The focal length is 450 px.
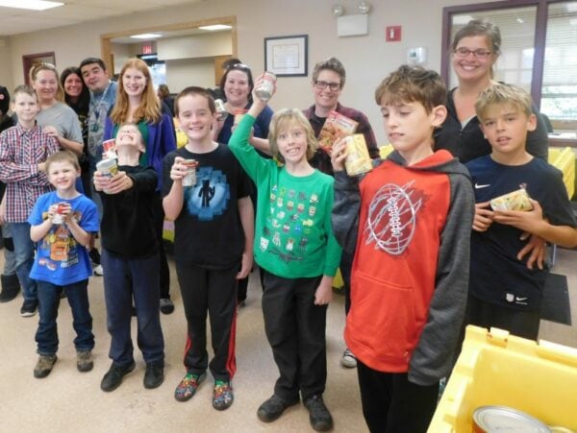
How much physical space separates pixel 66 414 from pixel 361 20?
14.4 feet

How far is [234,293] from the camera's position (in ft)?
6.17

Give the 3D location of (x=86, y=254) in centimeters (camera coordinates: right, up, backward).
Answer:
(-94, -18, -209)

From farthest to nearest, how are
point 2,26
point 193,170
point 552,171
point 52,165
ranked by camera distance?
point 2,26 → point 52,165 → point 193,170 → point 552,171

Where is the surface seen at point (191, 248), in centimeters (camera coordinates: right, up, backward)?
(-38, -13, -177)

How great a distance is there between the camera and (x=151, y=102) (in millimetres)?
2246

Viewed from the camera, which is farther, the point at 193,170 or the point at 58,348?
the point at 58,348

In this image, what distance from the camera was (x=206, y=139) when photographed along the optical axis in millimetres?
1731

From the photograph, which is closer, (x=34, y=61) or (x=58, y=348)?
(x=58, y=348)

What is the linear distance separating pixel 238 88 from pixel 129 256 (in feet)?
3.19

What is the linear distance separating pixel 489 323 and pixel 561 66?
12.0 feet

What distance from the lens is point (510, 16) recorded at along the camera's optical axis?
4.18 m

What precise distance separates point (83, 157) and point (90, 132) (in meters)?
0.19

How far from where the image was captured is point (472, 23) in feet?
5.06

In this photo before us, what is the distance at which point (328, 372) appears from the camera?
2121 mm

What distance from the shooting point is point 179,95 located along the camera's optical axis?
5.75 feet

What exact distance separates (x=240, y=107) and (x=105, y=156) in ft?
2.60

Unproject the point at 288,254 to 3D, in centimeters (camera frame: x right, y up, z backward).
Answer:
(0, -14, -160)

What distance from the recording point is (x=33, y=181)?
2430 millimetres

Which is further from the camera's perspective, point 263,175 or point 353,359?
point 353,359

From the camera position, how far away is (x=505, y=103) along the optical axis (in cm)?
129

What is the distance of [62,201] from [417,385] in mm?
1691

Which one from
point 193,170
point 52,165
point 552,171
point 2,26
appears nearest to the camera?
point 552,171
